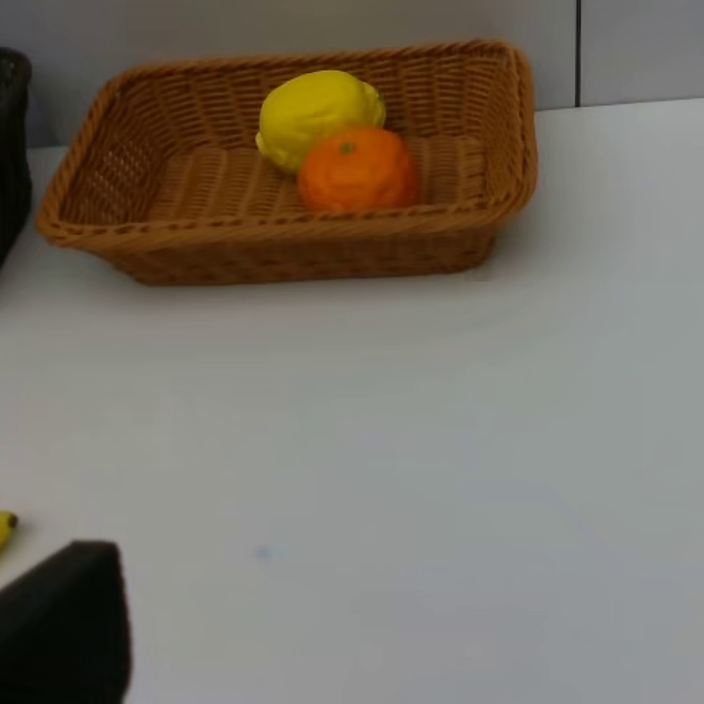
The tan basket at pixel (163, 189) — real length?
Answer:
29.6 centimetres
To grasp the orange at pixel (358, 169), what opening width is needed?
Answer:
7.0 centimetres
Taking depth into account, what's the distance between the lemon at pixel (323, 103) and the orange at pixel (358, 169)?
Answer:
6.8 centimetres
